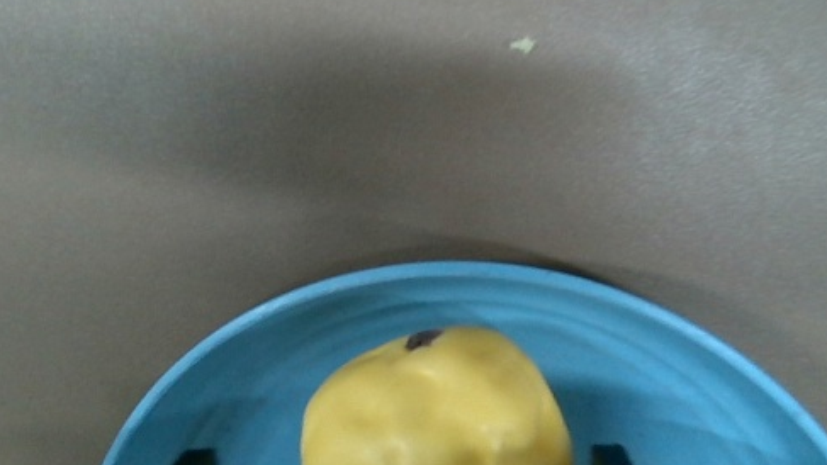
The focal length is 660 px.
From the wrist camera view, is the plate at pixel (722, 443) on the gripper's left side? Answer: no
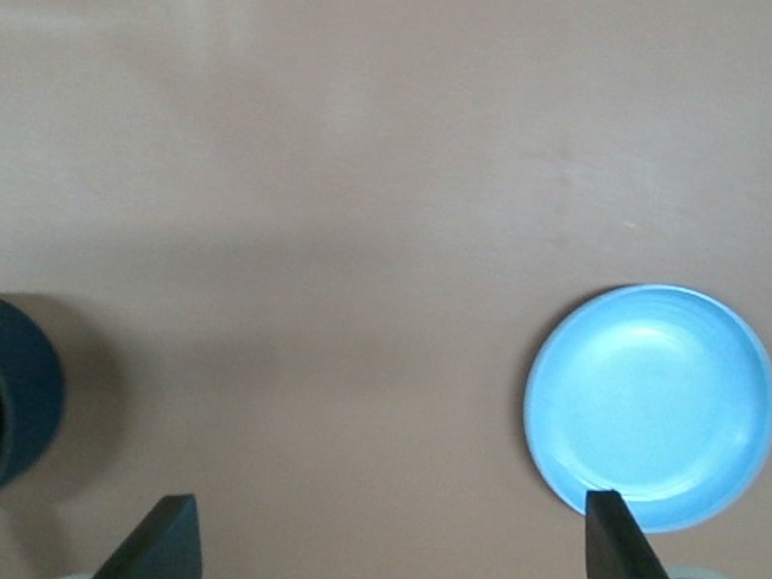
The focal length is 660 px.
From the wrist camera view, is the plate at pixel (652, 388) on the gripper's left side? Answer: no
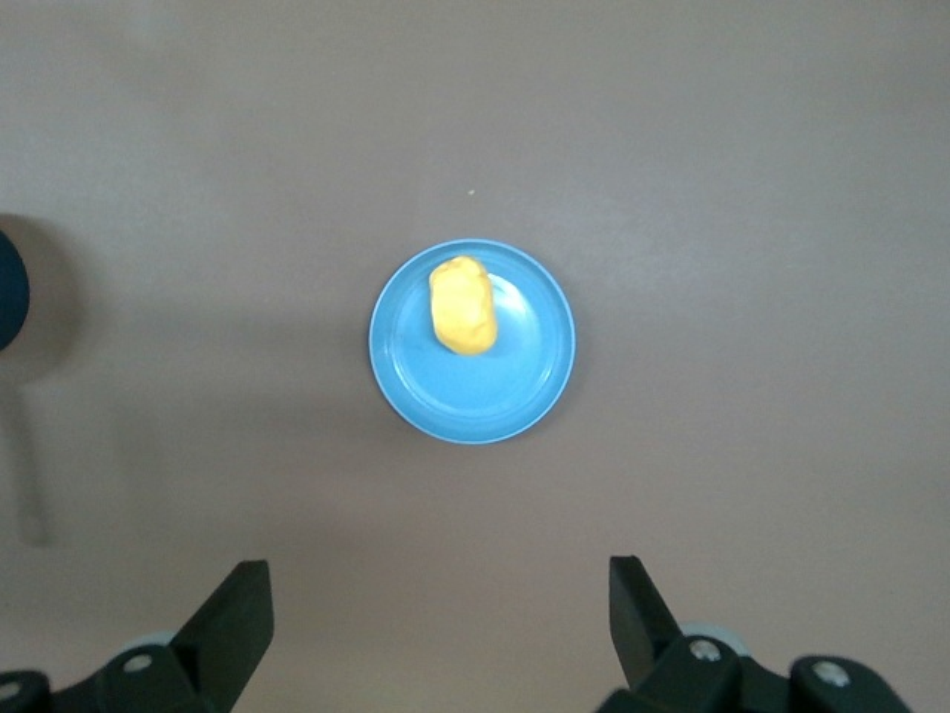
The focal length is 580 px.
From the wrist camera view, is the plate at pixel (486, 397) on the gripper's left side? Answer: no
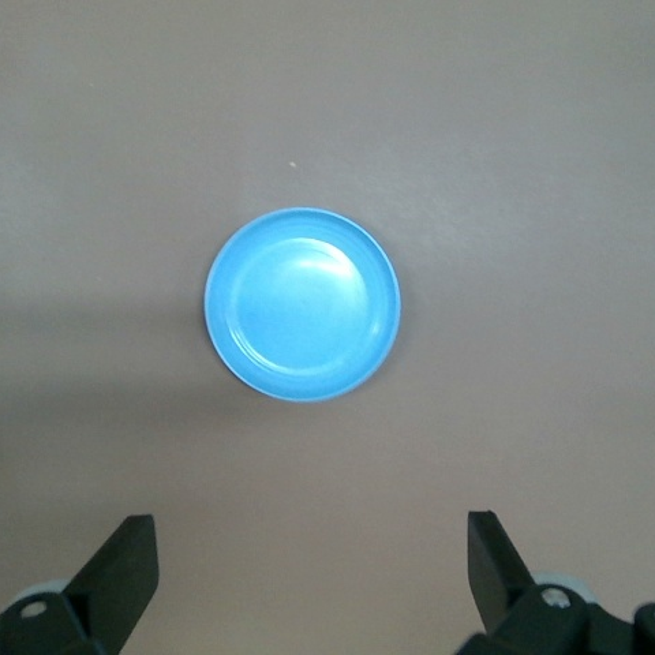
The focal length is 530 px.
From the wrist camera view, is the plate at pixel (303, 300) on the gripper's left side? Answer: yes
